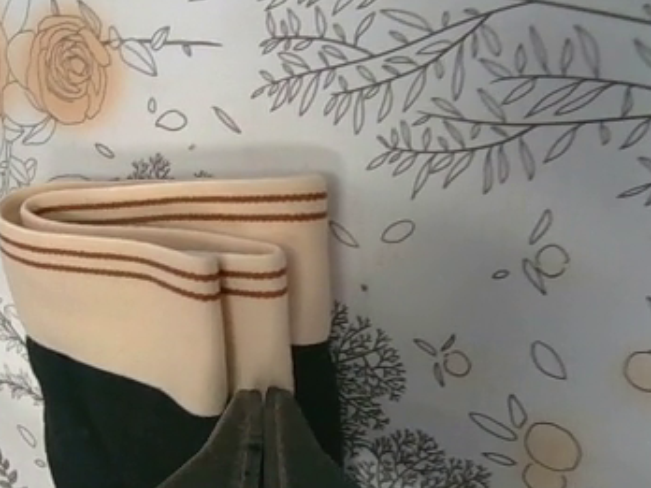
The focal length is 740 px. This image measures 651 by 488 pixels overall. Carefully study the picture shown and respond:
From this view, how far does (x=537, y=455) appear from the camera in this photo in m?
0.147

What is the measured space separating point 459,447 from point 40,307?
9.9 cm

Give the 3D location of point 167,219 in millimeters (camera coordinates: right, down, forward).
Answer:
(-34, -5, 158)

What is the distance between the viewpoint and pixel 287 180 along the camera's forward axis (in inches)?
5.86

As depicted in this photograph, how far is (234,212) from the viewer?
0.498 ft

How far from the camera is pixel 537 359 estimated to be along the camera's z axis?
144 mm

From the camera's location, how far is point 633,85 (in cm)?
13.0

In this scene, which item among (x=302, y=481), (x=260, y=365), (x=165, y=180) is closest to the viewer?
(x=302, y=481)

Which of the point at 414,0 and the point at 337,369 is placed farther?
the point at 337,369

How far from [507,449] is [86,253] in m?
0.096

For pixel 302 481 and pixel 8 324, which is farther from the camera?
pixel 8 324

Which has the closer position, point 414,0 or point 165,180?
point 414,0

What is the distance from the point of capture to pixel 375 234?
154mm

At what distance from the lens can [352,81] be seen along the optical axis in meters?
0.151

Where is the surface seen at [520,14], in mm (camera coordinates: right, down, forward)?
(34, -40, 135)

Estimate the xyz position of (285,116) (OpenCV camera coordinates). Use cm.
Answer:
(-0.9, -2.7, 15.8)

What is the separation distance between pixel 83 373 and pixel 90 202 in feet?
0.139

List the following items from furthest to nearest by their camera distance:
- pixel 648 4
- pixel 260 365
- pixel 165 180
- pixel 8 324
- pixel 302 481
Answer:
pixel 8 324
pixel 165 180
pixel 260 365
pixel 648 4
pixel 302 481

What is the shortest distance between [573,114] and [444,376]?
0.057 meters

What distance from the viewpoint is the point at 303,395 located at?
0.156m

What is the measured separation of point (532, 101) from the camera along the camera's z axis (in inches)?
5.39

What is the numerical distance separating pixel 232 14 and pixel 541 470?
0.374ft
